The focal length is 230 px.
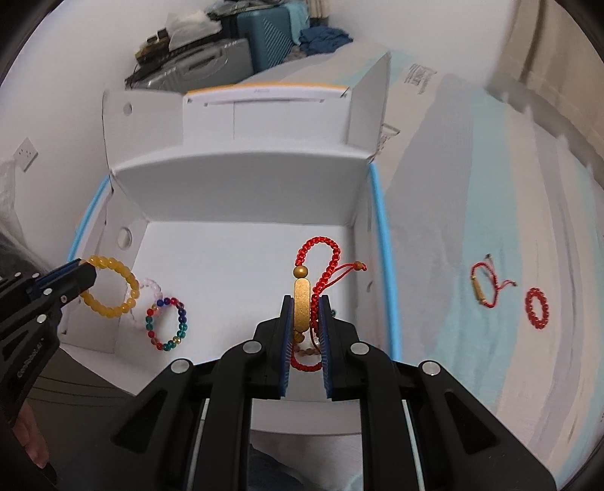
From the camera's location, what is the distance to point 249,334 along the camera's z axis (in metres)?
0.245

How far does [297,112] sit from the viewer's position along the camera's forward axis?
390 millimetres

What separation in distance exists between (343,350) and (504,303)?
332 mm

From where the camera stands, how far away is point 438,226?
1.043 ft

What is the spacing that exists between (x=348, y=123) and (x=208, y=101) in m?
0.287

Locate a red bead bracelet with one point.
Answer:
(535, 307)

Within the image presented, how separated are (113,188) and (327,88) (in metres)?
0.400

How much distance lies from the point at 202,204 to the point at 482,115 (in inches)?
34.57

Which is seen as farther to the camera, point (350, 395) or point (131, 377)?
point (131, 377)

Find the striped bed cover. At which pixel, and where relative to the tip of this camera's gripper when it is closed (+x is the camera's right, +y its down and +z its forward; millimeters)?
(491, 188), offset (391, -159, 243)

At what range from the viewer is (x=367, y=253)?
0.727 ft

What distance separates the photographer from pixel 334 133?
409 mm

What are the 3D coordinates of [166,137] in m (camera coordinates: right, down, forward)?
(-0.268, -0.205, 0.346)

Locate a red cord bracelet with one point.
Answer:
(487, 282)

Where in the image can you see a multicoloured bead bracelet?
(165,320)

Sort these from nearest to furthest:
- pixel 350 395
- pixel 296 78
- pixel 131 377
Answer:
pixel 350 395, pixel 131 377, pixel 296 78

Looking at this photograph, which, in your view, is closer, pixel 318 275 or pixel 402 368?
pixel 402 368

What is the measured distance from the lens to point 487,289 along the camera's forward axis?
26.2 cm

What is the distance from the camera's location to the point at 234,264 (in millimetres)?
288

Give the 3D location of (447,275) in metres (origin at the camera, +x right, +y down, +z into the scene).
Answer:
(0.190, 0.040, 0.277)

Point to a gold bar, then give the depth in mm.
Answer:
(302, 297), 118 mm

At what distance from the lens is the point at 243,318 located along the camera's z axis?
0.254 m
